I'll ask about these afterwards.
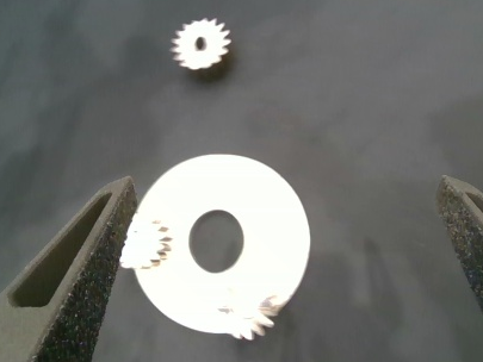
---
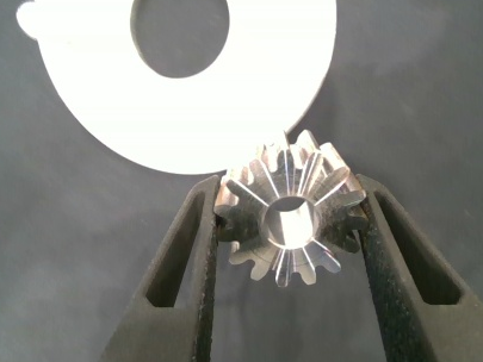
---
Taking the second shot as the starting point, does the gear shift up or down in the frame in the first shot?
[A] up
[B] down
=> A
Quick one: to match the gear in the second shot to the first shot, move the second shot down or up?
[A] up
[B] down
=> A
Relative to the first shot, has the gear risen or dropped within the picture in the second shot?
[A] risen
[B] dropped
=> B
